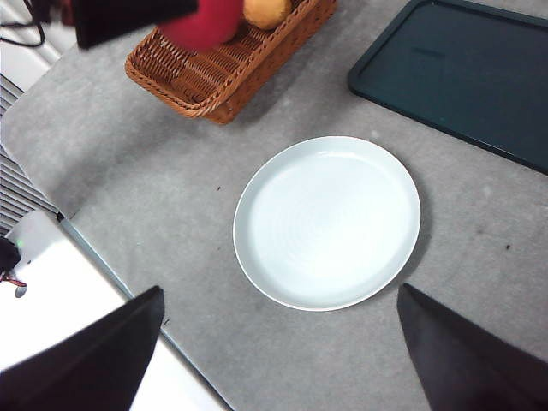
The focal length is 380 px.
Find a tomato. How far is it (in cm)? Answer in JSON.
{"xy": [206, 20], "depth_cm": 27.0}
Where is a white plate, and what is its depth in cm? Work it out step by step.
Position in the image: (266, 258)
Edges: (233, 223), (419, 223)
Size in the image = 419 − 233 = 186 px
Actual size ≈ 18.5 cm
Depth = focal length × actual size ÷ size in the image = 380 × 18.5 ÷ 186 = 37.8 cm
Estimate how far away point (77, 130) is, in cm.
60.2
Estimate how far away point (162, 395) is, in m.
0.371
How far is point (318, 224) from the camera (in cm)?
39.0
